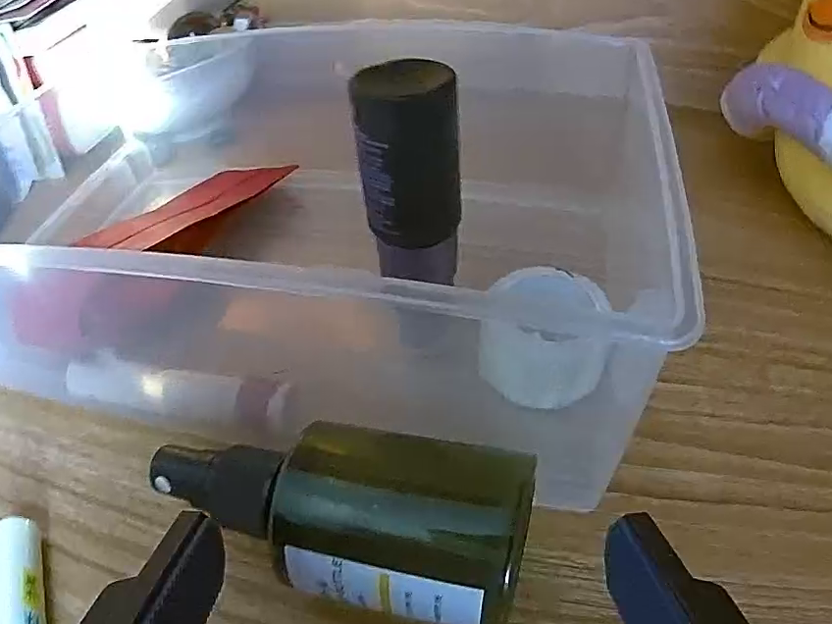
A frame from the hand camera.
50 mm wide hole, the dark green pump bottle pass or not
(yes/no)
Yes.
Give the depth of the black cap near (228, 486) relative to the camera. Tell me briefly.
From where the picture was taken, the black cap near (228, 486) is about 135 mm away.
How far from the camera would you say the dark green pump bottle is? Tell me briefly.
In this image, the depth of the dark green pump bottle is roughly 116 mm.
